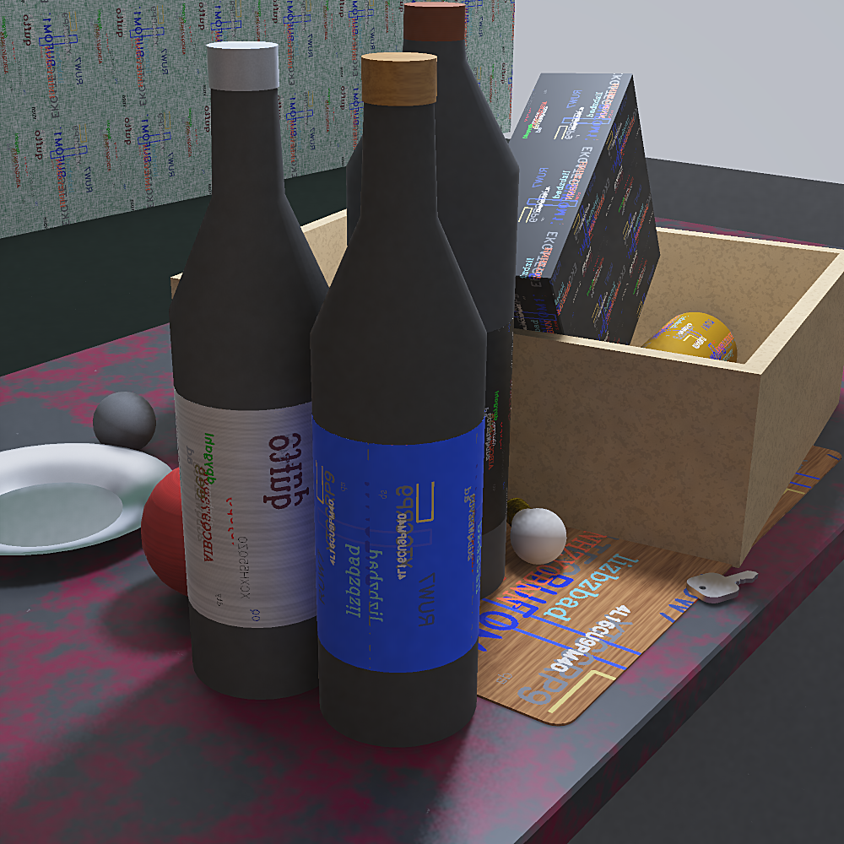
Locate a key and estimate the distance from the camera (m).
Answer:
(718,586), 0.726 m

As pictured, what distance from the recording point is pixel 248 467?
0.580 m

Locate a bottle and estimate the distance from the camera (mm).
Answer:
(398,440), 535 mm

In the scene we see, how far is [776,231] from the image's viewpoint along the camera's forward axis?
14.494 ft

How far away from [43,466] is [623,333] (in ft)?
1.309

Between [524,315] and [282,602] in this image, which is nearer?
[282,602]

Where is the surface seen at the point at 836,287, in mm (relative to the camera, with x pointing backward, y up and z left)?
(-892, 92, -285)

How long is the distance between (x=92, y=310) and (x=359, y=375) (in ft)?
10.296

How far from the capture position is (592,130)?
812mm

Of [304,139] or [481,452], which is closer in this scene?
[481,452]

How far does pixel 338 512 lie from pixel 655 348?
0.421 metres

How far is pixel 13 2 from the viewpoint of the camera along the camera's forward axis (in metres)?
4.073

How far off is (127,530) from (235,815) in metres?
0.249

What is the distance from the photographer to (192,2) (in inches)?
181.00

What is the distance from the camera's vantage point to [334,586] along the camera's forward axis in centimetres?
57.4

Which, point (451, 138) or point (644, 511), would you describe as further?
point (644, 511)

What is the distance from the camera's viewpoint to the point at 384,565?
1.829 ft

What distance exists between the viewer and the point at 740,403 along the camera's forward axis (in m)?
0.722

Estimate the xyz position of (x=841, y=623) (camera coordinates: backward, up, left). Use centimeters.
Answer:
(-204.1, -31.6, -65.9)
